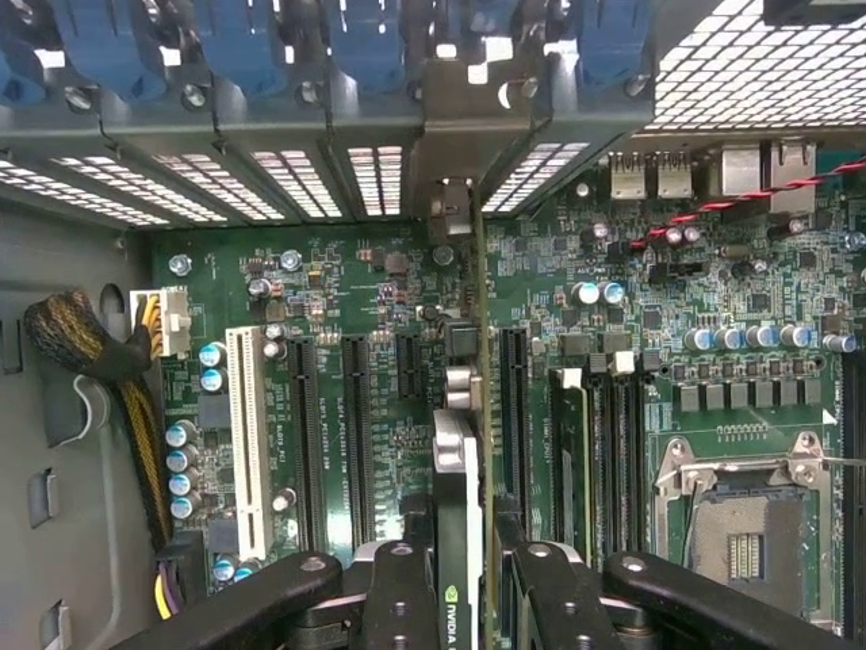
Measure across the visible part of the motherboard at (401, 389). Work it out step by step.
Actual size ≈ 27.7 cm
Edges: (162, 380), (842, 407)
Size in the image = √((842 − 162)² + (407 − 380)²) = 681 px
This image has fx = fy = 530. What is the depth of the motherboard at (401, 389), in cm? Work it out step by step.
Distance from the camera = focal length × actual size / size in the image = 530 × 27.7 / 681 = 21.6 cm
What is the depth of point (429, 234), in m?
0.207
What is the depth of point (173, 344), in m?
0.188
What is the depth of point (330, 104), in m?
0.097
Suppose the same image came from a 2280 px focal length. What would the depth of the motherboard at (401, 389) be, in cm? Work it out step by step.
Distance from the camera = focal length × actual size / size in the image = 2280 × 27.7 / 681 = 92.7 cm
